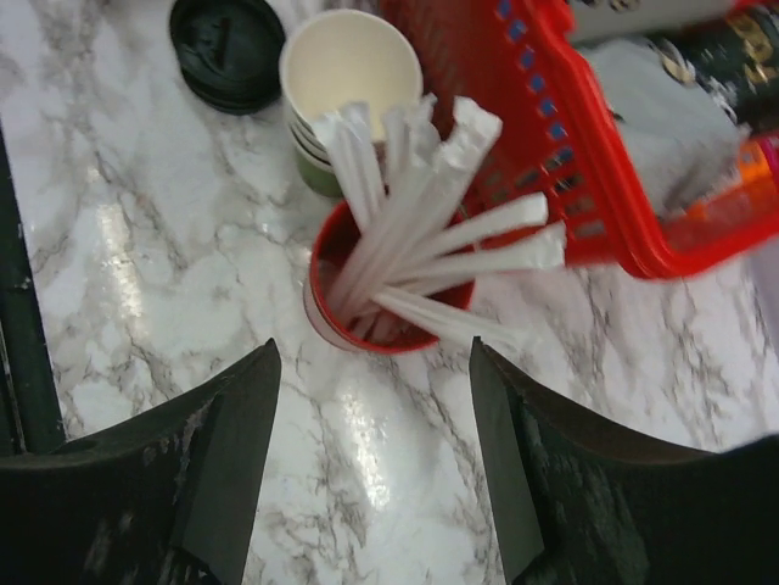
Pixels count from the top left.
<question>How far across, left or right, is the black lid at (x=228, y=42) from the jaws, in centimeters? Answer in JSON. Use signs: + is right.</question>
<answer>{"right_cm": -13.0}</answer>
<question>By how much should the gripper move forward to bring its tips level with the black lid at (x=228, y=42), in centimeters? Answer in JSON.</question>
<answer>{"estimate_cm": 33.8}</answer>
